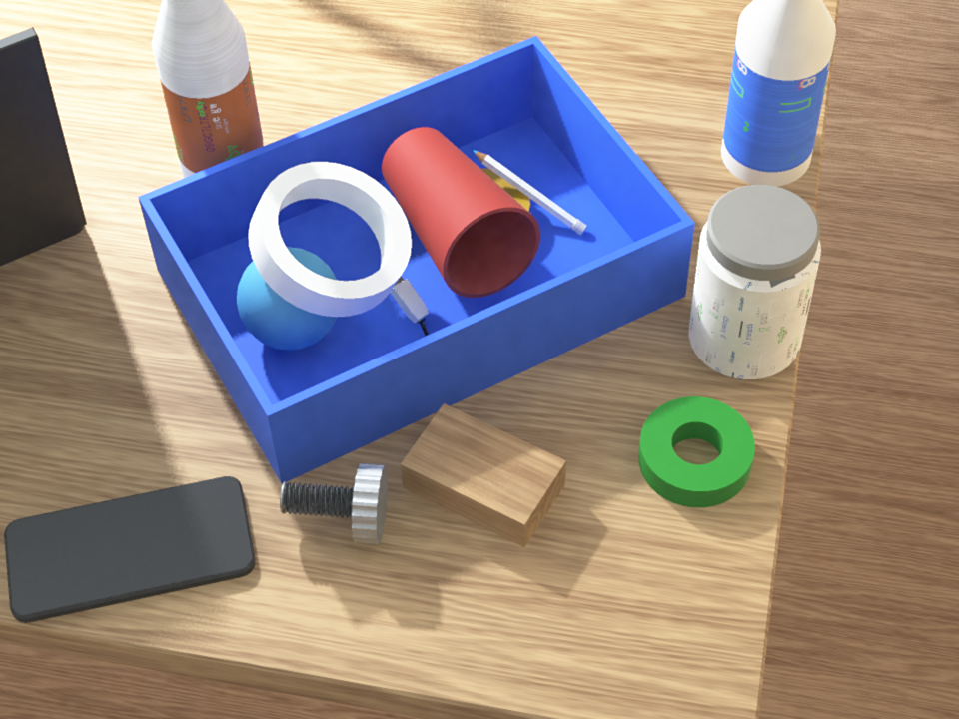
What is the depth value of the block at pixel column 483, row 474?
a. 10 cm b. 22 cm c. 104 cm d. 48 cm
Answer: c
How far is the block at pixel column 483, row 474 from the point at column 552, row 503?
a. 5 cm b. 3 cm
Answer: a
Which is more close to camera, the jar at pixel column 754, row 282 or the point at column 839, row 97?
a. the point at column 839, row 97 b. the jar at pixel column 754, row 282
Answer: b
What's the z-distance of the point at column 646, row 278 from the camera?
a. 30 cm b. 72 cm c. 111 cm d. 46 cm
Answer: c
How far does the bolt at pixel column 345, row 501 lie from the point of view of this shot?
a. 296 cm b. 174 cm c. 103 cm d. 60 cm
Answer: c
